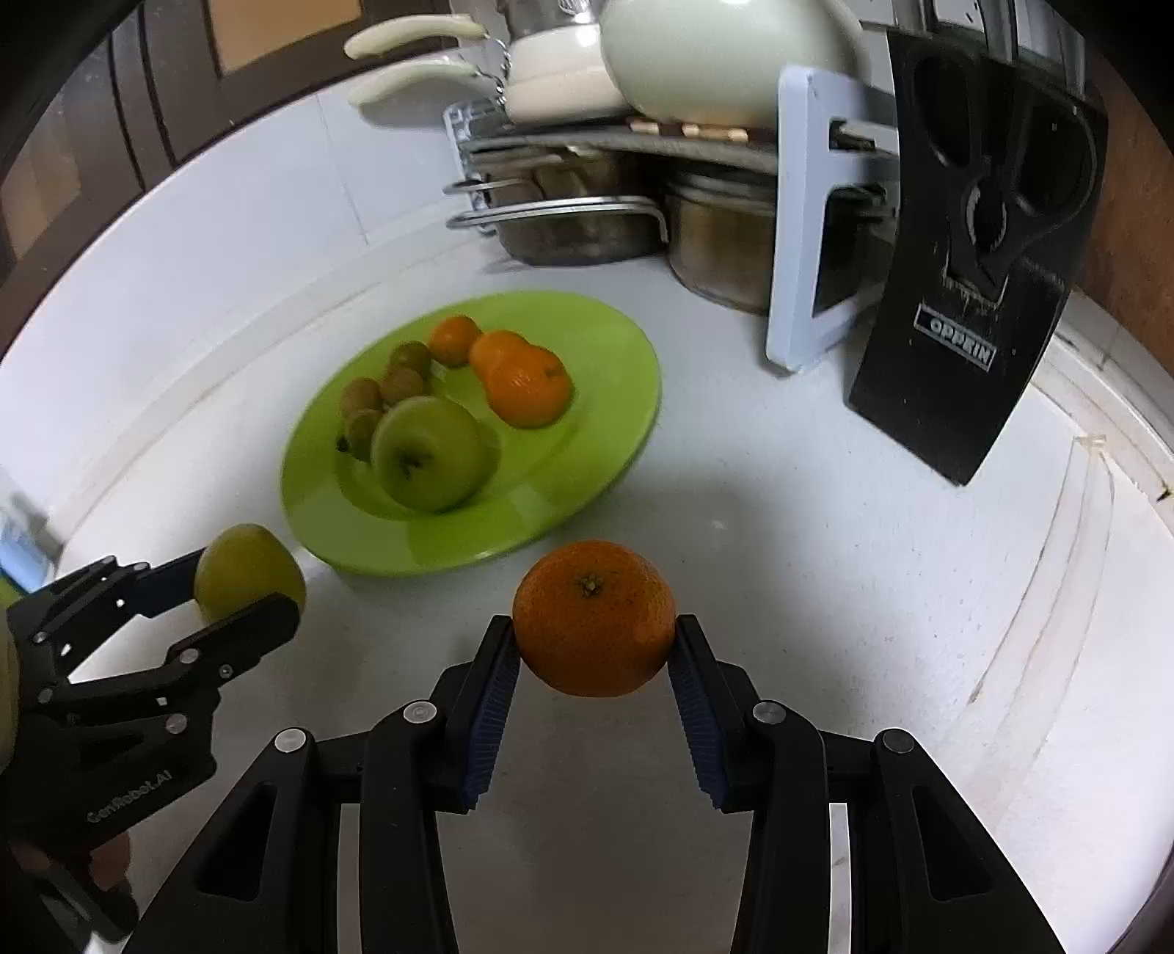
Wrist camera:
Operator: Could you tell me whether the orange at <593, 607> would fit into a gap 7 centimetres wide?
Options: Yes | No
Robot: Yes
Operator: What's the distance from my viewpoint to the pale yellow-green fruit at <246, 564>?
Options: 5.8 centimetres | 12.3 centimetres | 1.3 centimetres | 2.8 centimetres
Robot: 12.3 centimetres
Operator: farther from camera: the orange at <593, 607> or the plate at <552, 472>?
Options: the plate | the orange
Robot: the plate
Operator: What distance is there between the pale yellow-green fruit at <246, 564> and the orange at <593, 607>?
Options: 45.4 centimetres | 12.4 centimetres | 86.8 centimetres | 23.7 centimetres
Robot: 12.4 centimetres
